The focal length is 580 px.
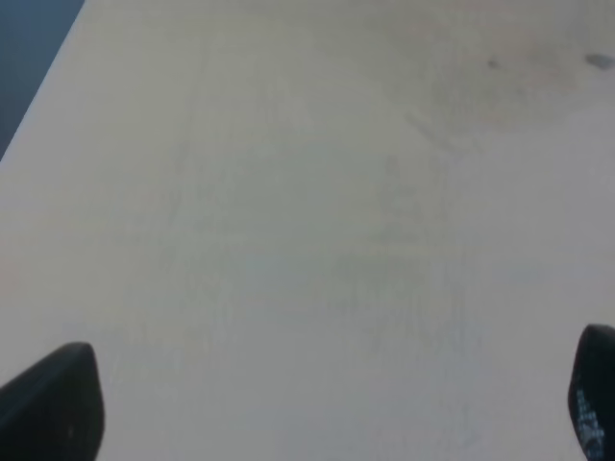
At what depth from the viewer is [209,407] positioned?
1.130 ft

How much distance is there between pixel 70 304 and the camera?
1.236ft

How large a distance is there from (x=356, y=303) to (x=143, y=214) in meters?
0.162

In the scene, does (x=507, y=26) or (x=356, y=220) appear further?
(x=507, y=26)

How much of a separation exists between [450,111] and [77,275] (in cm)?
30.7

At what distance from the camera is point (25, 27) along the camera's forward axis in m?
0.640

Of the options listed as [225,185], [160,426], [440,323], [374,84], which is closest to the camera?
[160,426]

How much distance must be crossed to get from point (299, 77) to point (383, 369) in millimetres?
256

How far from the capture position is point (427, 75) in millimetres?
495

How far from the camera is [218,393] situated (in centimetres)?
34.9

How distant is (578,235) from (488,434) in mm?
161

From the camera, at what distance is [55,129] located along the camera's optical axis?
454 millimetres

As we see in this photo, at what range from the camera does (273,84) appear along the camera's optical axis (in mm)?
486

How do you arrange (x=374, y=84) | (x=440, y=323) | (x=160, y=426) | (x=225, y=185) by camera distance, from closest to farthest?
(x=160, y=426) < (x=440, y=323) < (x=225, y=185) < (x=374, y=84)

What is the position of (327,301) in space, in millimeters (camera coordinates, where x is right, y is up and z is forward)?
(14, -48, 382)

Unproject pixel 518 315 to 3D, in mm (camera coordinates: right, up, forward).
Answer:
(137, -57, 381)

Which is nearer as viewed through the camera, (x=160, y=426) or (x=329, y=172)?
(x=160, y=426)

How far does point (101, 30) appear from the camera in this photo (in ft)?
1.692

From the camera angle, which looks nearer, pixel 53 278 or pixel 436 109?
pixel 53 278

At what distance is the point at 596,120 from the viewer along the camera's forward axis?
0.473 m

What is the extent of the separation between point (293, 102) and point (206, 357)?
22.1 cm

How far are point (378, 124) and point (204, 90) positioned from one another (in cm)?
14.5

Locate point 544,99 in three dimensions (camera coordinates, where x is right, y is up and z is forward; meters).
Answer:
(0.195, 0.105, 0.484)
